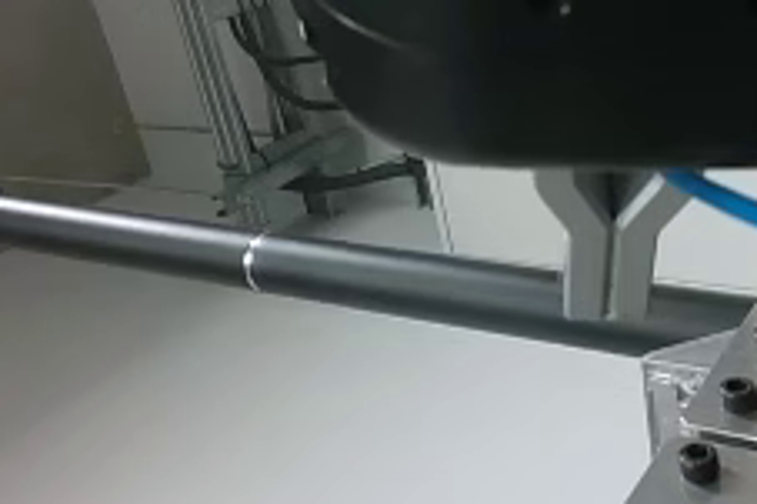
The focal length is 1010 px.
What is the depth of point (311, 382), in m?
1.632
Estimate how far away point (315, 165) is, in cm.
214.5
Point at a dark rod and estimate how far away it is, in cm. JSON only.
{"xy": [498, 298], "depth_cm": 41.4}
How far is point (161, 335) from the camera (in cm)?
184.6
